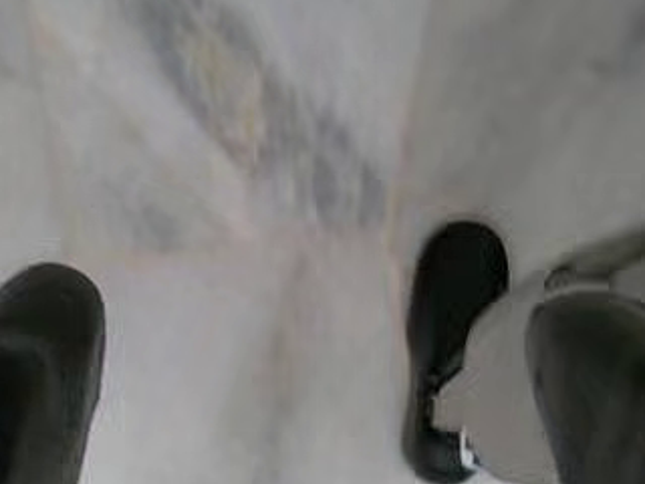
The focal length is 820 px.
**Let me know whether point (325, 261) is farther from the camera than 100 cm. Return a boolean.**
false

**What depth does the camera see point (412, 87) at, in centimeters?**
63.0 cm

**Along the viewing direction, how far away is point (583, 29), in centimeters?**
63.1 cm

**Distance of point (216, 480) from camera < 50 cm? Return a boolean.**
false

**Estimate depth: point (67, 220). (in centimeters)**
62.7 cm

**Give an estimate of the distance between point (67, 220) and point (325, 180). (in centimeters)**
20.3 cm

